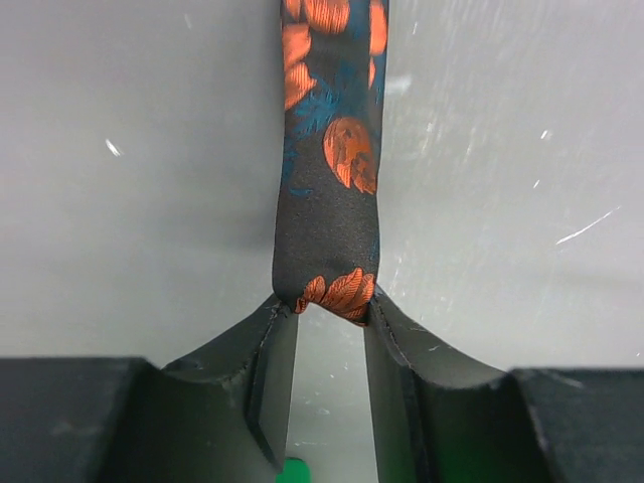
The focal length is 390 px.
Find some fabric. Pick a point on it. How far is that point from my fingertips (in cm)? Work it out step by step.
Where the fingertips would meet: at (329, 292), depth ≈ 14.9 cm
Fabric: at (334, 39), depth ≈ 12.4 cm
Forward = object depth - fingertip depth = 12.4 - 14.9 = -2.5 cm
Right of the fingertips ≈ 0.1 cm
Down from the fingertips ≈ -8.3 cm
Distance = sqrt(forward^2 + right^2 + down^2) = sqrt((-2.5)^2 + 0.1^2 + (-8.3)^2) = 8.7 cm
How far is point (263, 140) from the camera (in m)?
0.169
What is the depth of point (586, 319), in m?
0.202
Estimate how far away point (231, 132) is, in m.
0.167
